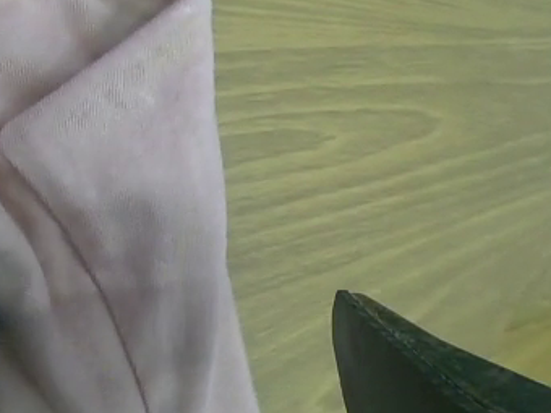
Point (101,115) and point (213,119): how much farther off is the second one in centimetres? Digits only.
3.1
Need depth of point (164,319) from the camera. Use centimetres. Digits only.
16.5
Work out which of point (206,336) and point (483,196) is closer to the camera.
point (206,336)
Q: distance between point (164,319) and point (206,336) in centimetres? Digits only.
1.4
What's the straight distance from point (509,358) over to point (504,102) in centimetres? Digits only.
12.6
